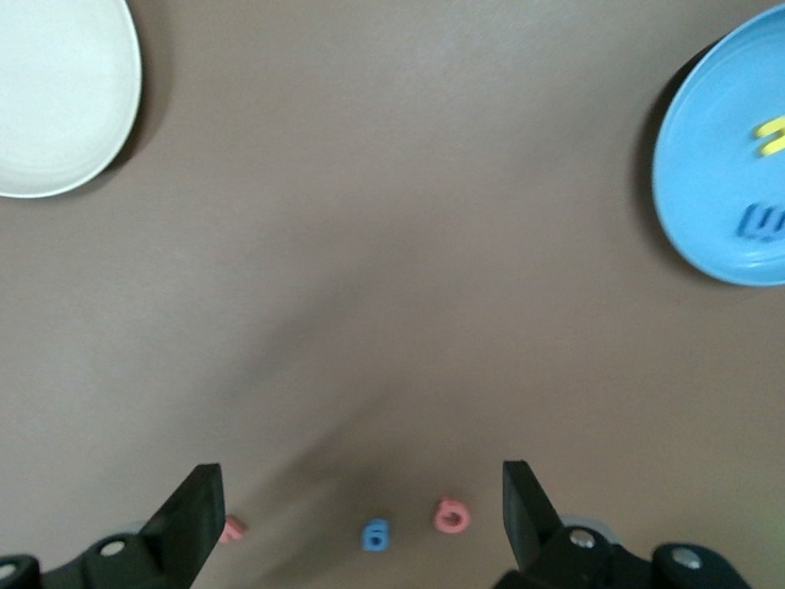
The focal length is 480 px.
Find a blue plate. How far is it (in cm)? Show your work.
Pixel: (718, 189)
Opposite edges: (718, 42), (718, 279)
Span in pixels = 279 - 42 = 237 px
Physical span ~ 16.8 cm
Depth = focal length * physical span / span in pixels = 480 * 16.8 / 237 = 34.0 cm
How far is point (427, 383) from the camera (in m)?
0.42
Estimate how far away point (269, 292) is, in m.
0.40
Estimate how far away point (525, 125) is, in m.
0.36
